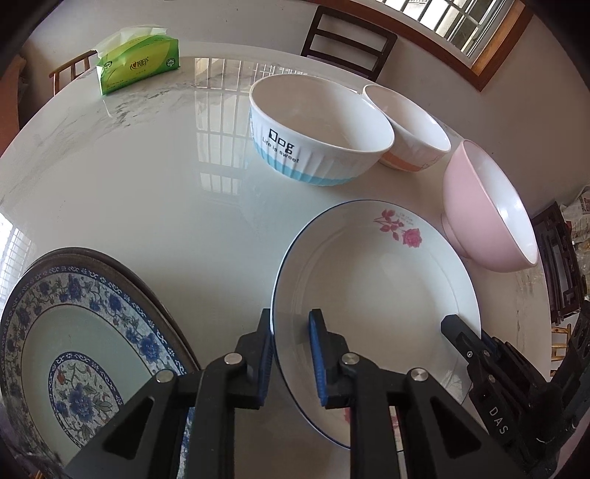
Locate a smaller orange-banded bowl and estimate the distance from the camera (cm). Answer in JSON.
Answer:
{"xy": [409, 133], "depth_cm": 15.5}

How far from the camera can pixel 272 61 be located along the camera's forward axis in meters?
0.29

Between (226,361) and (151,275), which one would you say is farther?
(151,275)

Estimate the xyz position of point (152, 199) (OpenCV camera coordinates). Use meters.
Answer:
(-0.104, -0.042, 0.144)

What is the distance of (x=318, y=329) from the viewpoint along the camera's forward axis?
0.325 feet

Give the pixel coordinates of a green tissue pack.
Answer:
(140,66)

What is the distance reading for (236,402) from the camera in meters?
0.07

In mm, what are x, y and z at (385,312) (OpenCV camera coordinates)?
(67, 41, 147)

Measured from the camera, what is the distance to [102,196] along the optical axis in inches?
5.24

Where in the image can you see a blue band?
[316,180]

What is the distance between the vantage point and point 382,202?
156mm

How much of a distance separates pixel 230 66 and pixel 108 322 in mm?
377

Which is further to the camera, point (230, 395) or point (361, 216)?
point (361, 216)

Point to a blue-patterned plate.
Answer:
(74, 332)

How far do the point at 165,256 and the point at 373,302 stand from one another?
0.14 metres

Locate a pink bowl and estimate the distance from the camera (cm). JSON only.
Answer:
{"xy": [476, 206], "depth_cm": 13.4}

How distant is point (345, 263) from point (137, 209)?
15.6 centimetres

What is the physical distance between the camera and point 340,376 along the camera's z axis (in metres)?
0.07

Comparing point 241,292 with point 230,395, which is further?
point 241,292

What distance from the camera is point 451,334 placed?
13.2 cm

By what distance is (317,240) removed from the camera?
13.5 cm

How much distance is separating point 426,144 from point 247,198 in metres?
0.16

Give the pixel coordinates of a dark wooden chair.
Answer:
(347, 41)
